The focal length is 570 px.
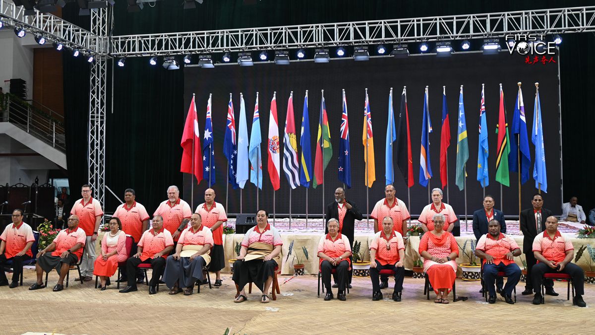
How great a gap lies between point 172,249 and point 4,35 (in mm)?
13888

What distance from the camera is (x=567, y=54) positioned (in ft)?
46.7

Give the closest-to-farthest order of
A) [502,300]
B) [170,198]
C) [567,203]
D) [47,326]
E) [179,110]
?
[47,326], [502,300], [170,198], [567,203], [179,110]

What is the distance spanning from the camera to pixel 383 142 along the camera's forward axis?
1471 centimetres

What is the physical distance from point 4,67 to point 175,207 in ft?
41.9

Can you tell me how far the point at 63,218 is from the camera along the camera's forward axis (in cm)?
1608

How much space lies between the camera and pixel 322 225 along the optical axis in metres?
12.8

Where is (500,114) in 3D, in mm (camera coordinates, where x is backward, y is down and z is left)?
(-11023, -1018, -3923)

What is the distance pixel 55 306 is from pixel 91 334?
176 cm

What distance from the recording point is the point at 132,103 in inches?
677

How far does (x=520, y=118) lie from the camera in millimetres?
10742

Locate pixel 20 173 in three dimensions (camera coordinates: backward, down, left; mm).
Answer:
(-18578, 210, 9056)

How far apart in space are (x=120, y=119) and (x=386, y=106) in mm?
8085

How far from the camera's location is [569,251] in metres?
7.66

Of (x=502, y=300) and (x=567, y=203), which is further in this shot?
(x=567, y=203)

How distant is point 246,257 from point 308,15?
9452 mm

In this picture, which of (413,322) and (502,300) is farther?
(502,300)

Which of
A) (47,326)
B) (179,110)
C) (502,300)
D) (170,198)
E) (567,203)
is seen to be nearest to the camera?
(47,326)

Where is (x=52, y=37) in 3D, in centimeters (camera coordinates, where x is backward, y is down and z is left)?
(-1250, -285, 537)

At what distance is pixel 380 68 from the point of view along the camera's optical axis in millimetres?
14734

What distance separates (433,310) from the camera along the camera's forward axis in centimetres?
714

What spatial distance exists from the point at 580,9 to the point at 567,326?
25.7 feet
